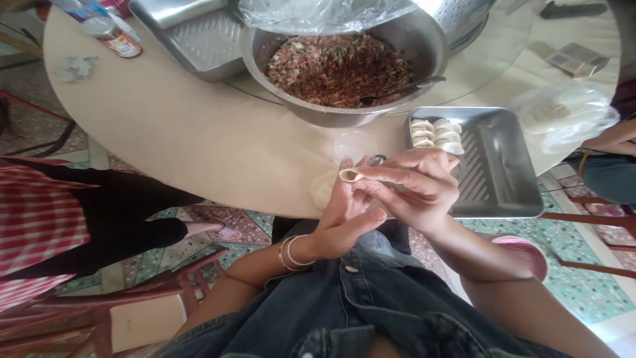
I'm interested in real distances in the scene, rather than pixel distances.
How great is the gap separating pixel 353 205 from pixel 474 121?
363 mm

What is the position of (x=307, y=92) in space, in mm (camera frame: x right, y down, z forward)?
(-18, -191, 268)

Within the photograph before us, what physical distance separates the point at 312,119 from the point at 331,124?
0.033 meters

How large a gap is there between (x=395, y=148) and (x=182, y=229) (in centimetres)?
86.1

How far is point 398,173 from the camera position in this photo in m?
0.135

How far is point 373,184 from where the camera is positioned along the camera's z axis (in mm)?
152

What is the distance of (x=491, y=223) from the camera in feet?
3.535

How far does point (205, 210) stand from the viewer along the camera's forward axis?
106.3 cm

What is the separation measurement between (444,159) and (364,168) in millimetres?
75

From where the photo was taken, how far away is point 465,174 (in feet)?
0.999

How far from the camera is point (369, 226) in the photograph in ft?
0.464

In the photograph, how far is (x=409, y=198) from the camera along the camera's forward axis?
0.150 m

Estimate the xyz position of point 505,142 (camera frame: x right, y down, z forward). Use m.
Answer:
(0.345, -0.090, 0.292)

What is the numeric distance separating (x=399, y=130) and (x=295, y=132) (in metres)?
0.204

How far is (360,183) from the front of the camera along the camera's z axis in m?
0.152

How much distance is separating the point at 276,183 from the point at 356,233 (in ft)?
0.633

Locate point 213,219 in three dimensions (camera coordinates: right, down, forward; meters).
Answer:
(-0.649, 0.337, 1.037)

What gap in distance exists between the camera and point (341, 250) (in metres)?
0.145
